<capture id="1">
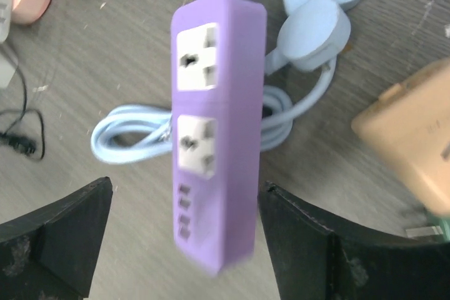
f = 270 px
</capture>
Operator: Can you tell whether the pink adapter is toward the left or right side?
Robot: Left.
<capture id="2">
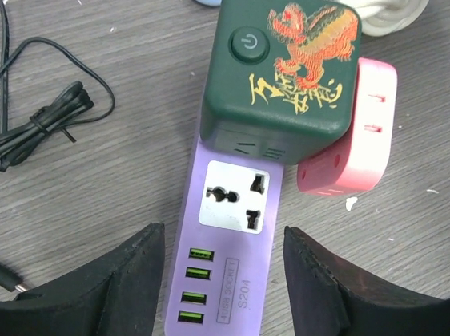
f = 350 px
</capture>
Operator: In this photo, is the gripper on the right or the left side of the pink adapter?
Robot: Left.
